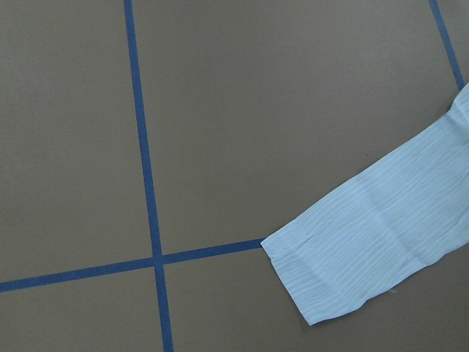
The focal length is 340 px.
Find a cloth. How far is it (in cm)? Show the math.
Pixel: (386, 224)
Endpoints: (363, 171), (432, 262)
Apparent size = sqrt((432 - 363)^2 + (262 - 171)^2) = 114 px
Real size ≈ 12.6 cm
Depth = focal length * real size / apparent size = 340 * 12.6 / 114 = 37.6 cm
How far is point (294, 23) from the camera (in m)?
0.439
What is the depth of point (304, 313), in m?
0.363
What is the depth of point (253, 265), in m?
0.374
